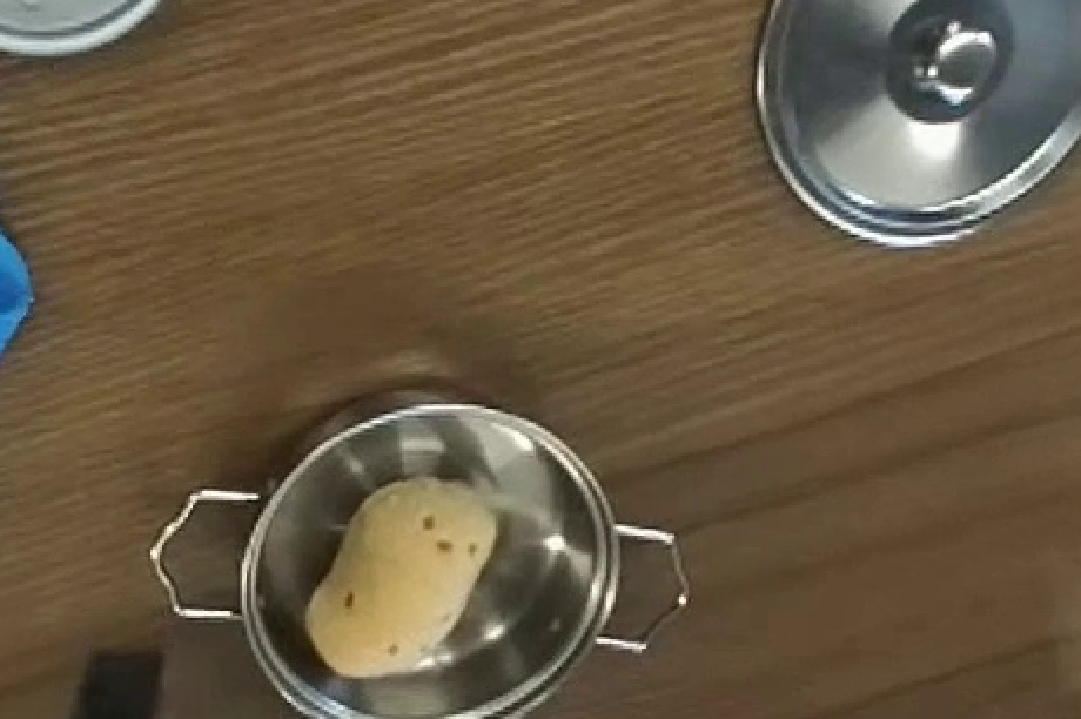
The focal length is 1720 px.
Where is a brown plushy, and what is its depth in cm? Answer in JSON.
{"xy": [403, 574], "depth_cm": 46.1}
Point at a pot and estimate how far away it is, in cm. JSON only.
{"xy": [541, 597], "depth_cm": 48.7}
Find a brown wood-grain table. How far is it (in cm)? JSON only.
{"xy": [849, 424], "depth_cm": 48.7}
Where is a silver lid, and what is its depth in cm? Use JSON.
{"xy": [941, 50], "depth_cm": 44.3}
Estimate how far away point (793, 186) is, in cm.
45.3
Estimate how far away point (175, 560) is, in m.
0.48
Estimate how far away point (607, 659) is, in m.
0.51
